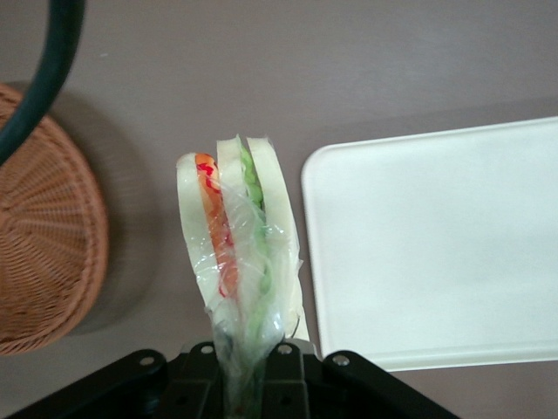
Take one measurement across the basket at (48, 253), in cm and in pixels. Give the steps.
Actual span: about 22.5 cm
Edge pixels: (54, 121), (54, 340)
Apparent span = 340 - 121 = 219 px
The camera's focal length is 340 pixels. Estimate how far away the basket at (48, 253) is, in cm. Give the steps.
Distance from the camera = focal length * actual span / apparent span = 340 * 22.5 / 219 = 34.9 cm
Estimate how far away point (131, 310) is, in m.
0.41
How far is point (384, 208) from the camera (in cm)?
35.9
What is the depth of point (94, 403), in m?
0.09
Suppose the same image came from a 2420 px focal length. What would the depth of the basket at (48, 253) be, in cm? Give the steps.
Distance from the camera = focal length * actual span / apparent span = 2420 * 22.5 / 219 = 248.6 cm
